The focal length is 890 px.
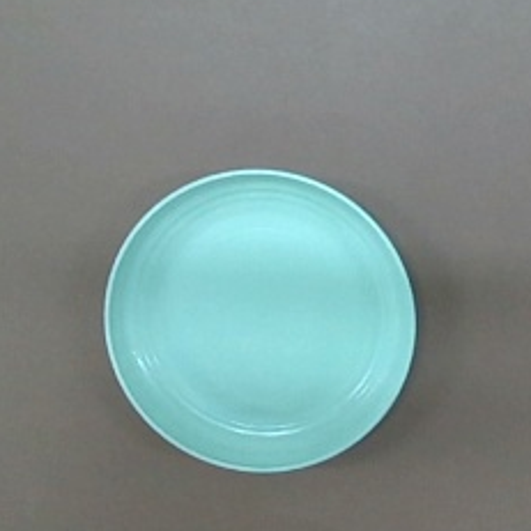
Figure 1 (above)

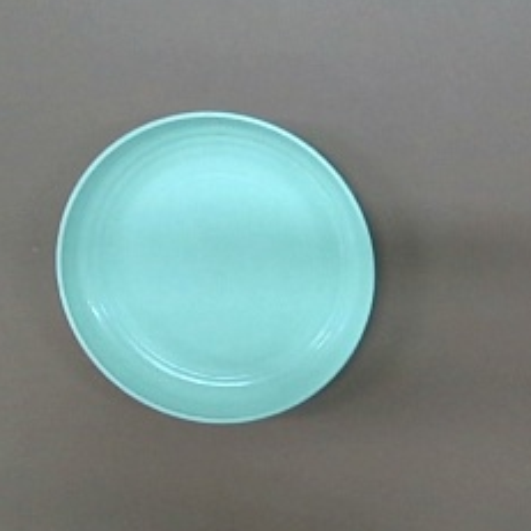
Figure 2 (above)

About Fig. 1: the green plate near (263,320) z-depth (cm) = 58
